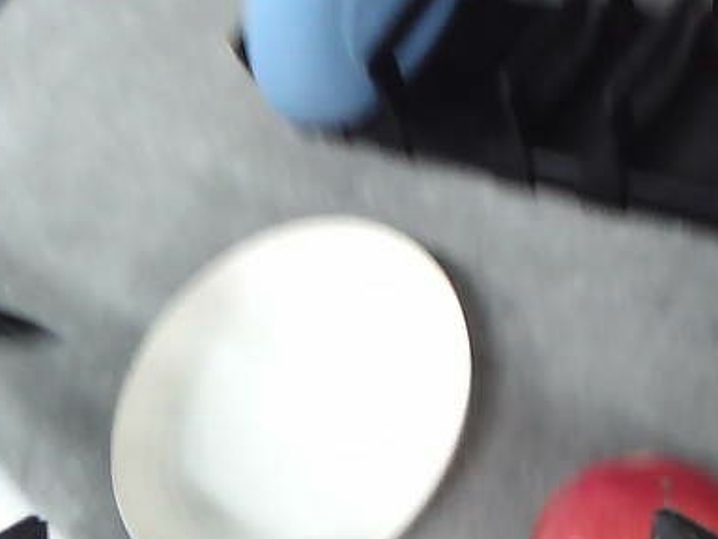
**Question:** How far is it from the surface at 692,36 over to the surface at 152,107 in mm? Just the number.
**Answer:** 383

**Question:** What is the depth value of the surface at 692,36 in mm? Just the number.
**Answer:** 415

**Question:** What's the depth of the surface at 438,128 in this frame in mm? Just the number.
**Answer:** 484

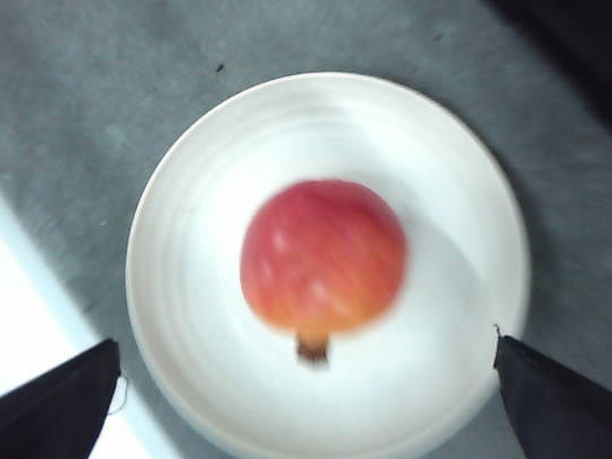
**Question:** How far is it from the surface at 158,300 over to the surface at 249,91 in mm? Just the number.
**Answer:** 121

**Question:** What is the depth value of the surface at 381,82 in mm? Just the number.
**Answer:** 253

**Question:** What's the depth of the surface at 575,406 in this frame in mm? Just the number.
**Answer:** 83

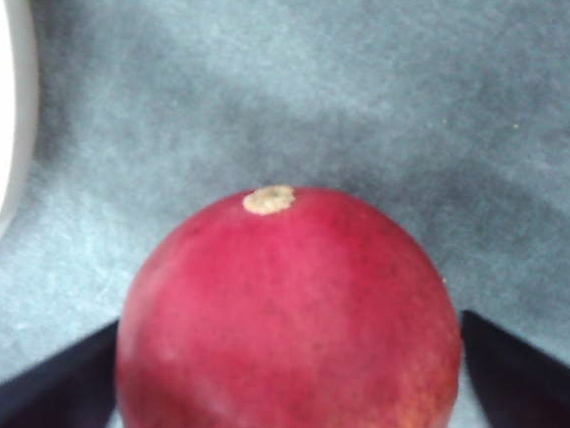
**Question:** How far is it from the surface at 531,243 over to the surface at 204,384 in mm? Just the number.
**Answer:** 98

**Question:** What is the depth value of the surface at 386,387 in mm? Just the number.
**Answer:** 73

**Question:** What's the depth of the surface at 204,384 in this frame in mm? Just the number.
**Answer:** 71

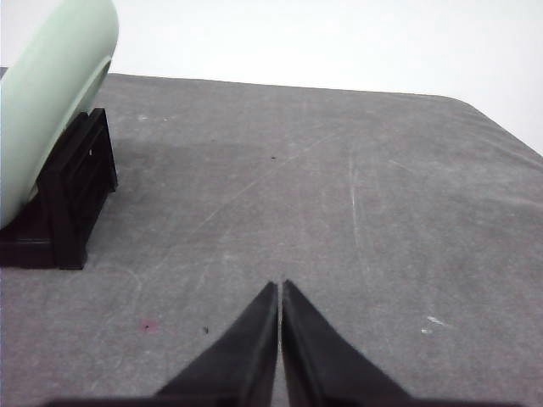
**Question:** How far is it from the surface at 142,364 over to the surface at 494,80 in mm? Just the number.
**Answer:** 735

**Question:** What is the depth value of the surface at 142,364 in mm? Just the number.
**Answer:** 221

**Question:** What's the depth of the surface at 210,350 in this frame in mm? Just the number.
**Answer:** 70

